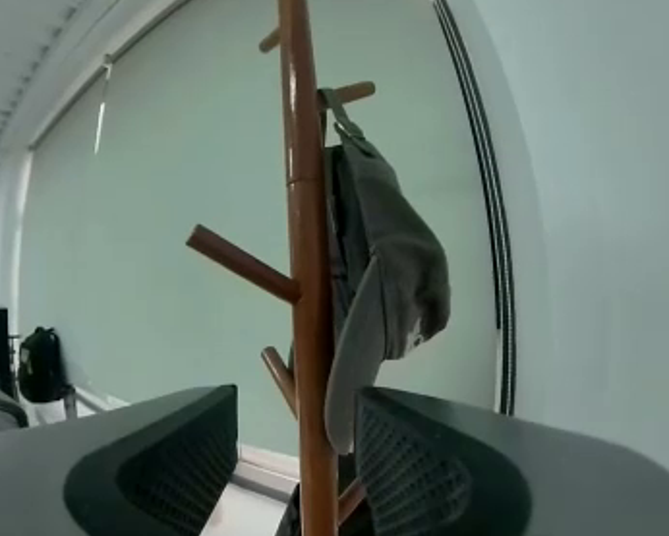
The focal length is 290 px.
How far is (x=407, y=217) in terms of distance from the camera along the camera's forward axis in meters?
0.208

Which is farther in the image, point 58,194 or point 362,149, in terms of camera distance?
point 58,194

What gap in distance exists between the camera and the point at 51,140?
6.000 feet

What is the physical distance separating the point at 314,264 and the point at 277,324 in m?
0.625

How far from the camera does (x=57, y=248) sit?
5.093 feet

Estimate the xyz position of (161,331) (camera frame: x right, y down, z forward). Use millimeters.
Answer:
(-661, 261, 1008)

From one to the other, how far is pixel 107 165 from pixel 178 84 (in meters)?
0.658

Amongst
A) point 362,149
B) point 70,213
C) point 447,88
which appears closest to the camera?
point 362,149

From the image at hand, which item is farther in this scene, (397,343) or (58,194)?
(58,194)

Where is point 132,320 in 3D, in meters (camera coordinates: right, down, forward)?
(-0.872, 0.247, 1.097)

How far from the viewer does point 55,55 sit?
56.21 inches

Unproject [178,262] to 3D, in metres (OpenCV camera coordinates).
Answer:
(-0.563, -0.013, 0.969)

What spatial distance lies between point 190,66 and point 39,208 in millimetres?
2224

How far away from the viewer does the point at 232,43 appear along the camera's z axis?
904mm

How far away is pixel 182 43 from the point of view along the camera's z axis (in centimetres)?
104.2

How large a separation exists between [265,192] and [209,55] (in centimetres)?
73.8

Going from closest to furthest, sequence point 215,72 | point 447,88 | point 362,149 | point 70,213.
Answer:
point 362,149 → point 447,88 → point 215,72 → point 70,213

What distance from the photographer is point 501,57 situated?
0.390m

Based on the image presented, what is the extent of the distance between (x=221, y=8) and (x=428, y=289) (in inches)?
58.45

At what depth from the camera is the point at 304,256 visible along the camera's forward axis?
22.3 centimetres

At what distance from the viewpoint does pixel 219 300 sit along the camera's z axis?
2.917ft

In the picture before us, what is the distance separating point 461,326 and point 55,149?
3123 mm

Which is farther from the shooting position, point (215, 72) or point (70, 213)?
point (70, 213)
